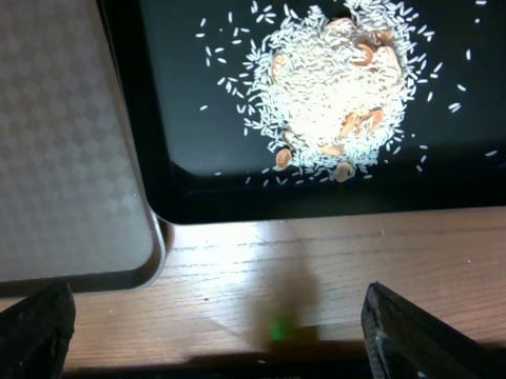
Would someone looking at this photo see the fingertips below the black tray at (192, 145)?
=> Yes
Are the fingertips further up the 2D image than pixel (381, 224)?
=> No
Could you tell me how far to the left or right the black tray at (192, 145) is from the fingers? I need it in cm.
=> 1.8 centimeters left
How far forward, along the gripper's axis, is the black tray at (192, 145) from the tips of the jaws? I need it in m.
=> About 0.184 meters
